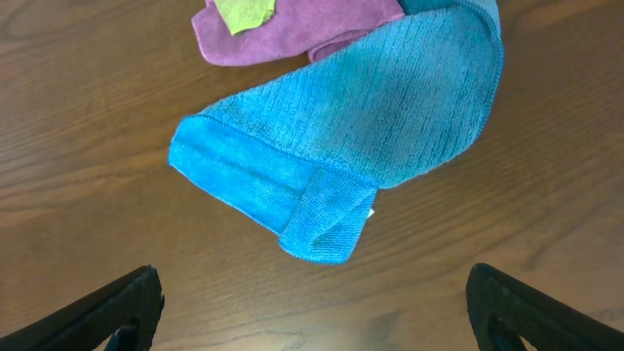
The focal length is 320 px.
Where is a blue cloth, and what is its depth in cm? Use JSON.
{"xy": [293, 150], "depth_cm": 27.2}
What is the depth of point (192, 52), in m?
0.33
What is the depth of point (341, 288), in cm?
25.3
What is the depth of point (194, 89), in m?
0.32
